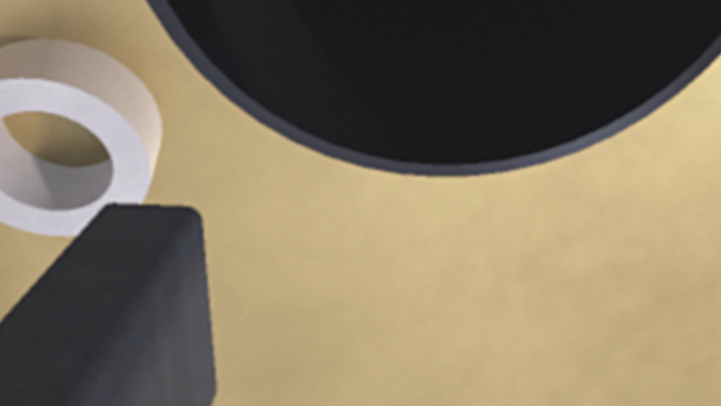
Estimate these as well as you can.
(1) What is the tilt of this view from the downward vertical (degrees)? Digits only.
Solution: 40
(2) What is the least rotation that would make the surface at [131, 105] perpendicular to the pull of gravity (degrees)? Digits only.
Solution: 90
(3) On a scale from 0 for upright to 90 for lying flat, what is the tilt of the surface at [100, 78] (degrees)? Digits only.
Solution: 0
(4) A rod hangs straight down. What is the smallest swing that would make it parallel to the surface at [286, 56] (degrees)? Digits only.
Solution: 1
